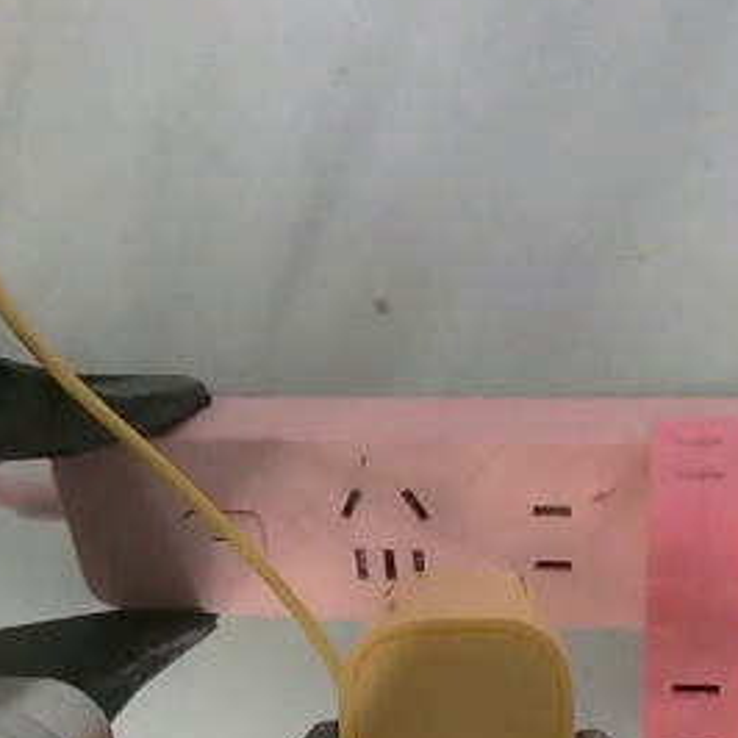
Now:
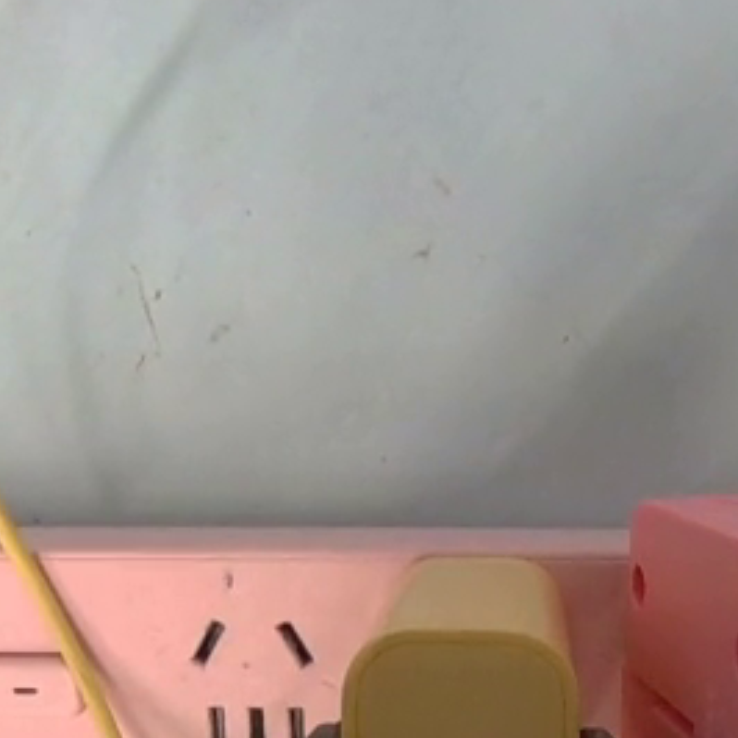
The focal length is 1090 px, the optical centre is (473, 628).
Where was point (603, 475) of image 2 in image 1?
[483, 217]
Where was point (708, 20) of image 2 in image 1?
out of view
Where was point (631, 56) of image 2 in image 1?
out of view
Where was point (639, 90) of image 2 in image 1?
out of view
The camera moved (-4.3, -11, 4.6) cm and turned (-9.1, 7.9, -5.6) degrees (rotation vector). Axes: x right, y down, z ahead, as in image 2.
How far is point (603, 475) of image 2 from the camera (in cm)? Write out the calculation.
Match in image 1: (483, 217)
Lens distortion: small
Corrected for the turn = (483, 217) rotated by (9.1, -7.9, 5.6) degrees = (379, -3)
Disparity in y = -3 - 475 = -478 px
Pixels from centre = -3 - 628 = -631 px
Depth = (focal length * move down - pixels from centre * move ahead) / disparity = (1090 * (-11) - (-631) * 4.6) / (-478) = (-11990 - (-2902.6)) / (-478) = -9087.4 / (-478) = 19.0 cm
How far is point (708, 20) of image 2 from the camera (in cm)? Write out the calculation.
Match in image 1: out of view, so can't triangulate
Estimated depth ~ 17.4 cm
